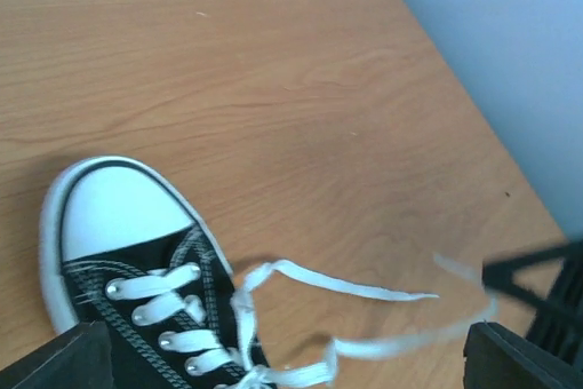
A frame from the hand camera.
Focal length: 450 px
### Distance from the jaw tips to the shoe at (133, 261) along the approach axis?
10.6 cm.

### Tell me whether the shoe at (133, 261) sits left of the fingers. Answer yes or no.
Yes.

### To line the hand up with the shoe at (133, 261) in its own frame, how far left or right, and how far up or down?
Left: 7.4 cm, then down: 4.9 cm.

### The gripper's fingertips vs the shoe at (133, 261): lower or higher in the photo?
Lower.

